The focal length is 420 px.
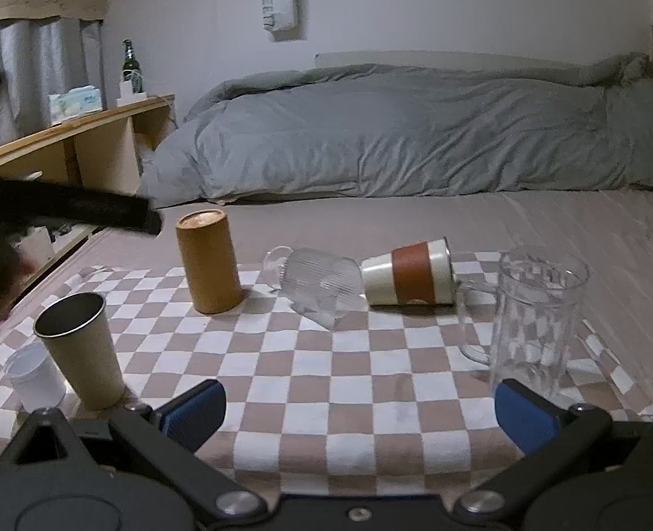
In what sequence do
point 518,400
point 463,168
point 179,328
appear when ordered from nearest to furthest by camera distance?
point 518,400 < point 179,328 < point 463,168

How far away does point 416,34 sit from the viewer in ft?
4.20

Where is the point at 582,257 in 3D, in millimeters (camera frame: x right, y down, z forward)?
(490, -18, 696)

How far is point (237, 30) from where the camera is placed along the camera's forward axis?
1.31 meters

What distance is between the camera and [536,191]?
41.53 inches

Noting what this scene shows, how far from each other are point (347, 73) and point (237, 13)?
1.549 feet

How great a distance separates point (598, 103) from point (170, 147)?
55.86 inches

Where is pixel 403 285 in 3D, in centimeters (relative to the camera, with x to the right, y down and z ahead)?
(8.6, 2.2, 45.9)

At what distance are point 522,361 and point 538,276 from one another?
0.230ft

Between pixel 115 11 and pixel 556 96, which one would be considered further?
pixel 115 11

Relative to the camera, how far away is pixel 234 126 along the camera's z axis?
115.6 cm

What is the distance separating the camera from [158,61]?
1.36m

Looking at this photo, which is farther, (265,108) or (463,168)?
(265,108)

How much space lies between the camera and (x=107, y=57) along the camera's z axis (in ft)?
4.45

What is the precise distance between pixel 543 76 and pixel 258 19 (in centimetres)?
102.6

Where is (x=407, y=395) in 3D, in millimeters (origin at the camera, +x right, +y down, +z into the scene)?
(72, 117, 359)

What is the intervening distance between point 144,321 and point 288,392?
0.25 metres

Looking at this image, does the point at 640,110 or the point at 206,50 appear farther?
the point at 206,50

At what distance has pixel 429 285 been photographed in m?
0.45

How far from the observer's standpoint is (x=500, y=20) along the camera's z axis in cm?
121.6

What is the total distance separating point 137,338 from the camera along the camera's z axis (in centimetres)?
47.8

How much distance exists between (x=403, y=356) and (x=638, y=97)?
1.42 meters

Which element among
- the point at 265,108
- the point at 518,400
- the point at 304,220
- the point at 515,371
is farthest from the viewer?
the point at 265,108
